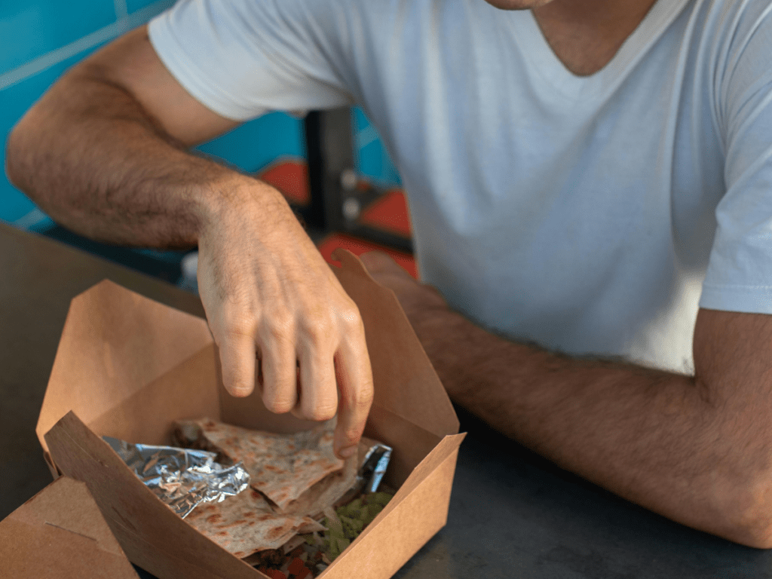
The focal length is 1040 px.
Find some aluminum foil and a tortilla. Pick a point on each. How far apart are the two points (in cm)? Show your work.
Aluminum foil: pixel (182, 473), depth ≈ 56.3 cm
Tortilla: pixel (271, 455), depth ≈ 60.2 cm
Difference in the image plane ≈ 4.5 cm
Depth difference = 60.2 − 56.3 = 3.9 cm
Straight-line distance = √(difference in the image plane² + depth difference²) = √(4.5² + 3.9²) = 6.0 cm
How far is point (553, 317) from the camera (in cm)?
85.5
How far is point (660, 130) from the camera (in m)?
0.722
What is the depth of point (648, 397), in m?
0.625
